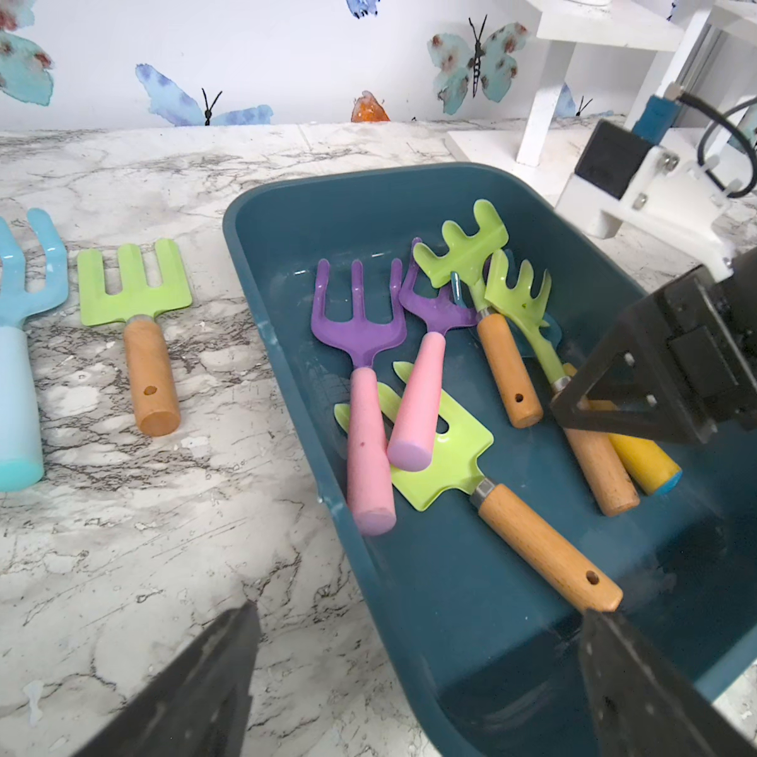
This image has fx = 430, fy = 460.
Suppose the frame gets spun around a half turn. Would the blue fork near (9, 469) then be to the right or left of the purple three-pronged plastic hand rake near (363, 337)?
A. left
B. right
B
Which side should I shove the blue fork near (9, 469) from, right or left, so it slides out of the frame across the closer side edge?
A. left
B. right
B
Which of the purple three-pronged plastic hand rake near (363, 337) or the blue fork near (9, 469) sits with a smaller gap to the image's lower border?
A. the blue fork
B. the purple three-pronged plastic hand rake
A
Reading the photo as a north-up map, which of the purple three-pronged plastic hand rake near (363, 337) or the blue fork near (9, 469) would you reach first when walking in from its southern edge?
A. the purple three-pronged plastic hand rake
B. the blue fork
B
